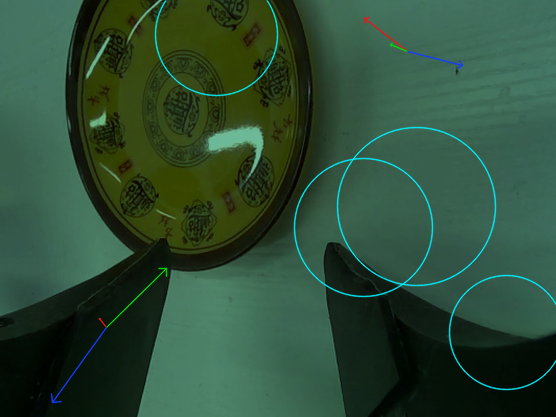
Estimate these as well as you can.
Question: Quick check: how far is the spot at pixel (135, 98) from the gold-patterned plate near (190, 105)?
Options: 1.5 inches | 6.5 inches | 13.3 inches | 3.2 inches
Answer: 1.5 inches

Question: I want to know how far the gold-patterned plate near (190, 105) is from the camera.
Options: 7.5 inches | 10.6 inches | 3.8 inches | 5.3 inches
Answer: 7.5 inches

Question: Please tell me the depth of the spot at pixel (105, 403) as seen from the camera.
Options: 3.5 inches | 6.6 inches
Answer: 3.5 inches

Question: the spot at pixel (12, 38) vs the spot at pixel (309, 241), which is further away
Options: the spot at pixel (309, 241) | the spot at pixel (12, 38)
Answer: the spot at pixel (12, 38)

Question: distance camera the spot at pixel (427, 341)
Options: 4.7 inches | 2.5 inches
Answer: 2.5 inches

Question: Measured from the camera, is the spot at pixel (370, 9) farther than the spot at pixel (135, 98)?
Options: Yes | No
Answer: No

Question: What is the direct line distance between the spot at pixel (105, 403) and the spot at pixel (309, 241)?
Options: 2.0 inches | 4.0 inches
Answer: 4.0 inches

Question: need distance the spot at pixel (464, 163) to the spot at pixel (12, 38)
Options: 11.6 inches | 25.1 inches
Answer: 11.6 inches

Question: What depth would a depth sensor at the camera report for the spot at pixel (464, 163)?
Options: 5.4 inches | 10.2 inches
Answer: 5.4 inches

